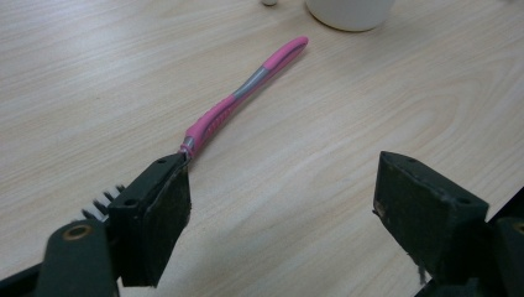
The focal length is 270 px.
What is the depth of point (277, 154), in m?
0.15
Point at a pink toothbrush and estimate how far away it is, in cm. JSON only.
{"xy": [200, 131], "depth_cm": 15.0}
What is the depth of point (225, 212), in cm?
13.4
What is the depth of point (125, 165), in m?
0.14
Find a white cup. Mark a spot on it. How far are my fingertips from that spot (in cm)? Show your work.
Where the fingertips would meet: pixel (284, 166), depth ≈ 11.4 cm
White cup: pixel (357, 15), depth ≈ 20.1 cm
Forward = object depth − fingertip depth = 20.1 − 11.4 = 8.7 cm
Right of the fingertips ≈ 6.3 cm
Down from the fingertips ≈ -10.8 cm
Straight-line distance = √(forward² + right² + down²) = √(8.7² + 6.3² + (-10.8)²) = 15.2 cm
